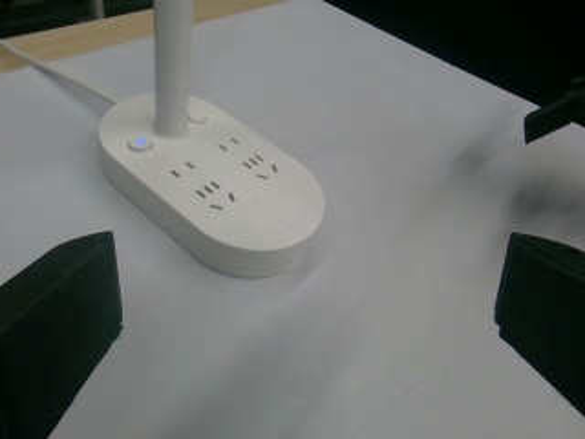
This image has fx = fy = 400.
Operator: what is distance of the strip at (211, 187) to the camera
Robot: about 25.5 centimeters
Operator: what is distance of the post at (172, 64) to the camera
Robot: about 23.9 centimeters
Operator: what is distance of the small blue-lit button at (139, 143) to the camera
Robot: about 26.3 centimeters
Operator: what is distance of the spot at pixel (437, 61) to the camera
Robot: about 55.1 centimeters
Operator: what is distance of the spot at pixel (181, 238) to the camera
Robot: about 24.7 centimeters
